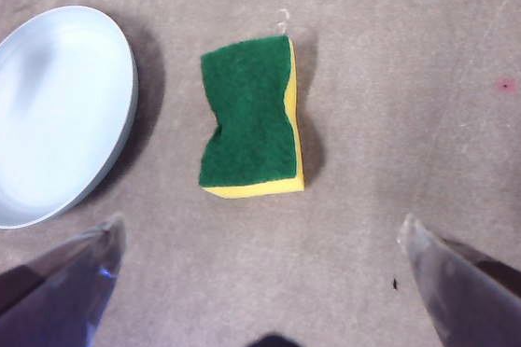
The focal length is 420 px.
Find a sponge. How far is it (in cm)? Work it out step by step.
Pixel: (252, 156)
Edge pixels: (241, 42), (252, 195)
Size in the image = √((252 − 241)² + (195 − 42)²) = 153 px
Real size ≈ 10.3 cm
Depth = focal length × real size ÷ size in the image = 420 × 10.3 ÷ 153 = 28.3 cm
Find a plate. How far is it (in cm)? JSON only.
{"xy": [50, 101], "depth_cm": 38.2}
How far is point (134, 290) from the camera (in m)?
0.300
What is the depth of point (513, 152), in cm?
23.7
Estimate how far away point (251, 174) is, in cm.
25.9
